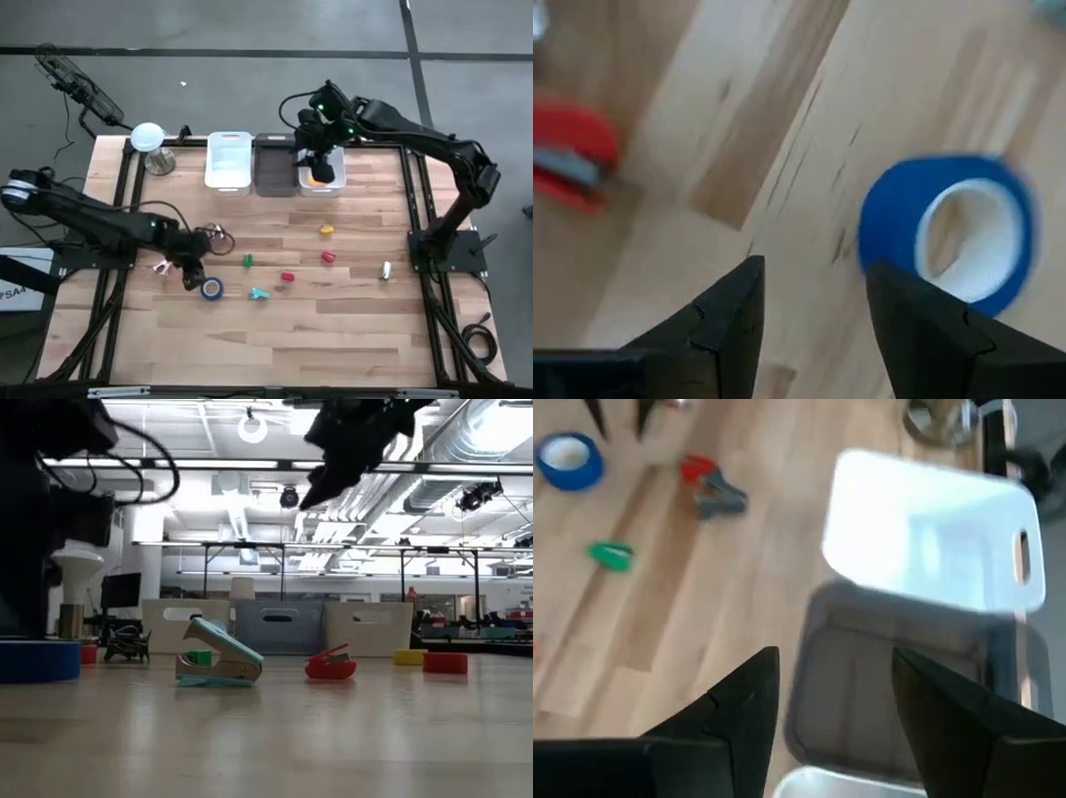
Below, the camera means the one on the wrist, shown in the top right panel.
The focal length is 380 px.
What translation, sideways and vertical only, points the jaws at the red stapler remover located at (536,149)?

It needs 7.6 cm to the left and 3.7 cm up.

